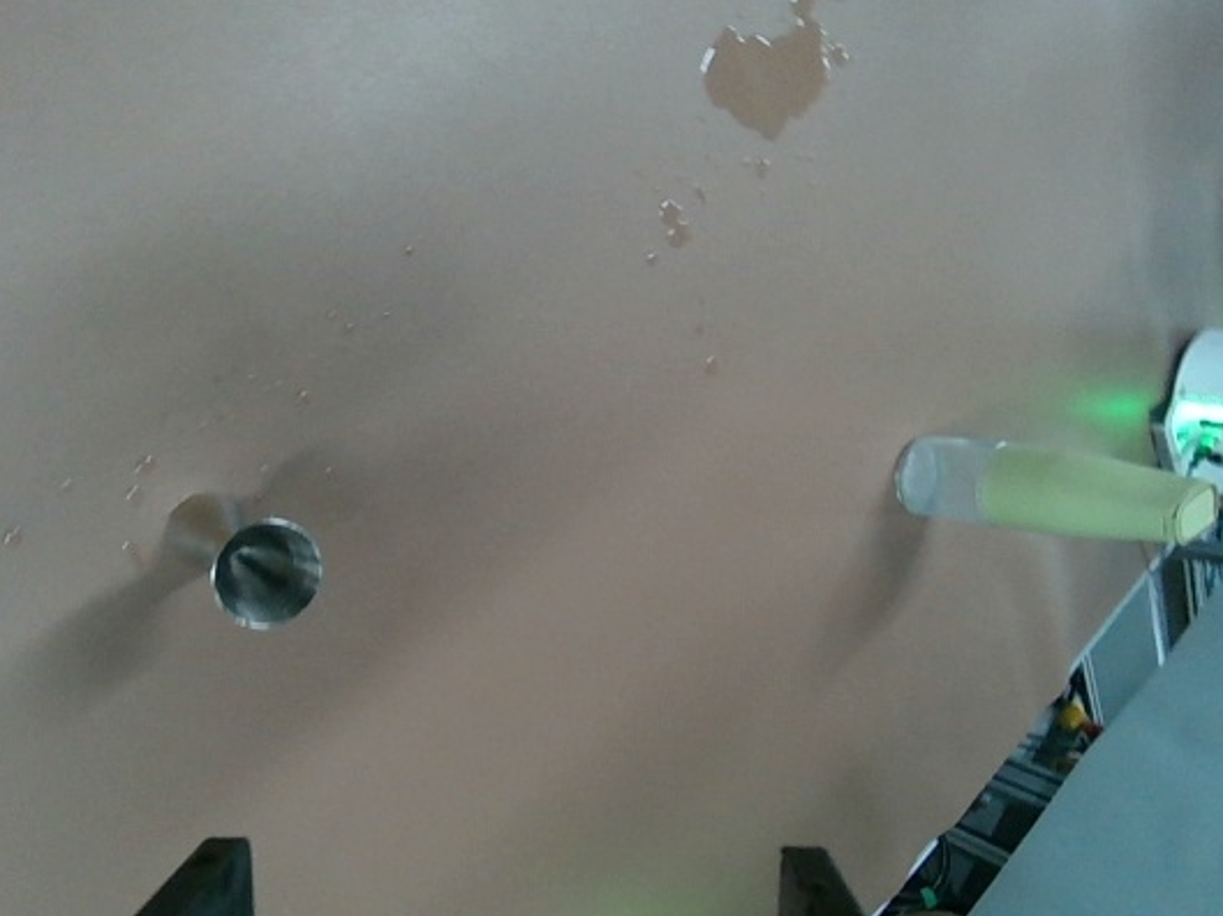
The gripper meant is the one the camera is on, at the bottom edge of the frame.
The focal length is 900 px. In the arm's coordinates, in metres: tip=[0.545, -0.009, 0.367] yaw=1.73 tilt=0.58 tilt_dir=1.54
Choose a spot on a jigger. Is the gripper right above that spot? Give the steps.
Jigger: at (255, 570)
Spot straight below the gripper: (169, 560)
Error right in the picture ≈ 0.017 m
Error up in the picture ≈ 0.012 m
Picture right, in the arm's axes = (cos(yaw), sin(yaw)) = (cos(1.73), sin(1.73)) = (-0.159, 0.987)
Picture up, in the arm's axes = (-sin(yaw), cos(yaw)) = (-0.987, -0.159)
Move = error right × picture right + error up × picture up = 0.017 × (-0.159, 0.987) + 0.012 × (-0.987, -0.159) = (-0.015, 0.015) m
New position = tip + move = (0.545, -0.009) + (-0.015, 0.015) = (0.530, 0.006) m
Length of the move = √((-0.015)² + 0.015²) = 0.021 m
Lined up (within 0.02 m)? 0.021 ≥ 0.02, so no
